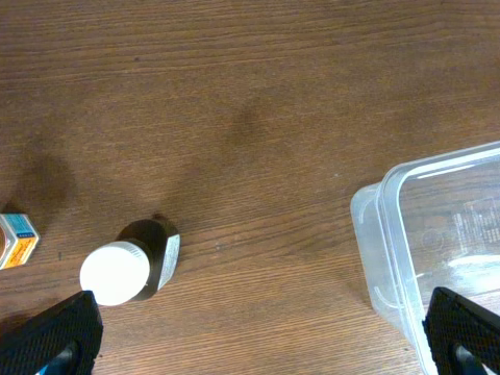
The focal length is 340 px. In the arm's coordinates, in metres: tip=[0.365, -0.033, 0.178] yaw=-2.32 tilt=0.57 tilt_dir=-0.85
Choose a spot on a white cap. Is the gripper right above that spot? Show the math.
White cap: at (116, 266)
Spot straight below the gripper: (249, 252)
Offset right in the image ≈ -0.068 m
Offset up in the image ≈ 0.002 m
Image right, in the arm's axes = (cos(yaw), sin(yaw)) = (cos(-2.32), sin(-2.32)) = (-0.681, -0.732)
Image up, in the arm's axes = (-sin(yaw), cos(yaw)) = (0.732, -0.681)
Move = offset right * image right + offset up * image up = -0.068 * (-0.681, -0.732) + 0.002 * (0.732, -0.681) = (0.048, 0.048) m
Target = tip + move = (0.365, -0.033) + (0.048, 0.048) = (0.413, 0.015) m
Distance to move = sqrt(0.048^2 + 0.048^2) = 0.068 m
Lined up (within 0.02 m)? 0.068 >= 0.02, so no
